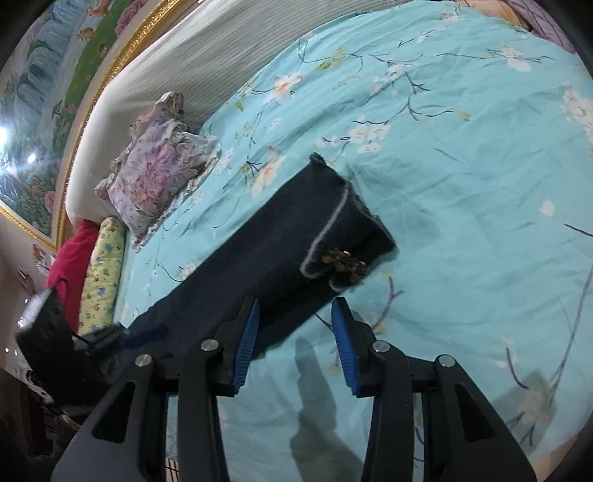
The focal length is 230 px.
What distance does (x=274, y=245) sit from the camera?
0.519 feet

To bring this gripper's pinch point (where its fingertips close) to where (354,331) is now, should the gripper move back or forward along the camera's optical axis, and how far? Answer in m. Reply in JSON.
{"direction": "back", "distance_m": 0.042}

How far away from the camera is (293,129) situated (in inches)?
10.89

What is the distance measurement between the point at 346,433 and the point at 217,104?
0.648 metres

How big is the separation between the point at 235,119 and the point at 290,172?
316 millimetres

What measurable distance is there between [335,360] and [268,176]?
227mm

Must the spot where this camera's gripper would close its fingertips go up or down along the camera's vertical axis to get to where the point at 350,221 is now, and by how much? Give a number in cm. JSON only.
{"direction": "up", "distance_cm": 4.9}

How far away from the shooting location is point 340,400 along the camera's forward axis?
0.110 meters

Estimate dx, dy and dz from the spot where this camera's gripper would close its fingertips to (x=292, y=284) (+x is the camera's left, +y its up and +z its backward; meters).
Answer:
(0.002, 0.012, -0.009)

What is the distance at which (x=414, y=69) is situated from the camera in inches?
7.12

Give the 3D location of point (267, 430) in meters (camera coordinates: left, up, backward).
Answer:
(0.020, -0.139, -0.127)

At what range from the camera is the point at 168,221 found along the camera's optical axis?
0.514m

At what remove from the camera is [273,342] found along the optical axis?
0.160m

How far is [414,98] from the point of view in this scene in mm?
170

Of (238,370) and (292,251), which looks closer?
(238,370)

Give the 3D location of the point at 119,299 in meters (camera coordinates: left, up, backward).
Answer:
(0.586, -0.185, -0.583)

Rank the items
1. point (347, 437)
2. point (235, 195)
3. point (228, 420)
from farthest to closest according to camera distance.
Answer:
point (235, 195), point (228, 420), point (347, 437)

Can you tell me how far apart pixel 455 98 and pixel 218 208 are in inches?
13.62

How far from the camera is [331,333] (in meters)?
0.136

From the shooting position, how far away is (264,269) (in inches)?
6.03

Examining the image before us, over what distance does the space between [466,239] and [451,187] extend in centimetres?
3.7

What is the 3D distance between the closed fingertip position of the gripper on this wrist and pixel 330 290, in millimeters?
28

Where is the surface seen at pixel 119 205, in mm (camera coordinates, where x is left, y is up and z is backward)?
(537, 121, -545)

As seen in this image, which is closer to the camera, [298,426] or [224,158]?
[298,426]

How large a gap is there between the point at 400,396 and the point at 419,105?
22.7 cm

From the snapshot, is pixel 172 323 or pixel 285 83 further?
pixel 285 83

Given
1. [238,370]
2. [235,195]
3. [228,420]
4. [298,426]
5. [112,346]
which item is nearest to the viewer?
[238,370]
